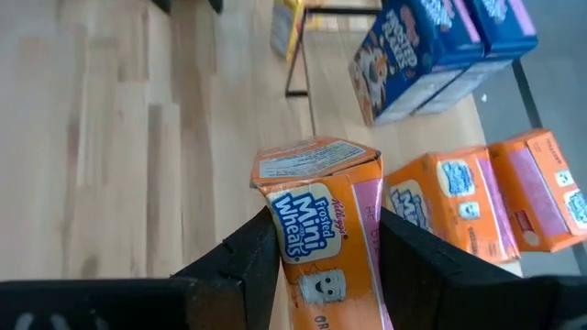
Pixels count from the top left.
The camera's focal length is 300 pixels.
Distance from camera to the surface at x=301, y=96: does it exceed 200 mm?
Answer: yes
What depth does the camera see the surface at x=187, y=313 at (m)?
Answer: 0.036 m.
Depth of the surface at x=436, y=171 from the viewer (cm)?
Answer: The camera is 17.8 cm from the surface at x=436, y=171.
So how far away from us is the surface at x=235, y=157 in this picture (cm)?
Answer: 43.4 cm.
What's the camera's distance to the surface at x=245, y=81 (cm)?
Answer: 46.9 cm or so.
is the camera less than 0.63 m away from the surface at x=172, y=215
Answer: yes
